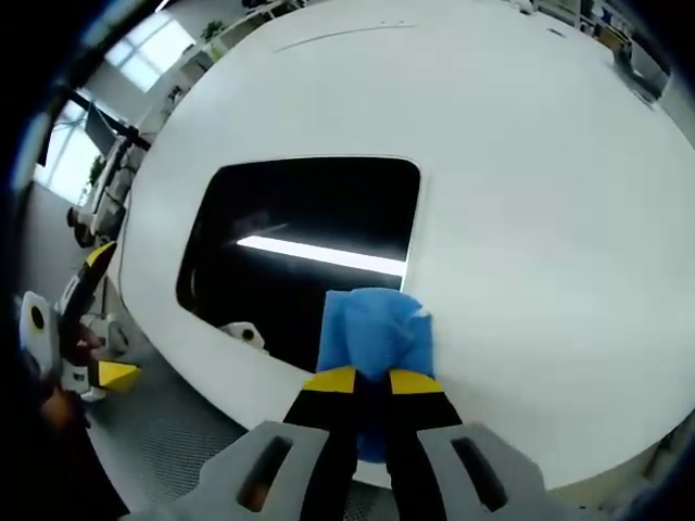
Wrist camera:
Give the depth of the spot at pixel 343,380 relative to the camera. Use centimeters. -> approx. 8.9 cm
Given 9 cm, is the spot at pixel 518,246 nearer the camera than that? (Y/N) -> N
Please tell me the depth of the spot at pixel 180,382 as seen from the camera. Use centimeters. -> approx. 16.9 cm
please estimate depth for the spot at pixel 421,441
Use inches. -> approx. 2.0 in
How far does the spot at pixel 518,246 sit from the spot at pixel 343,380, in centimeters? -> approx. 13.1 cm
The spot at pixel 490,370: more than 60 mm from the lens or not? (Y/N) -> Y
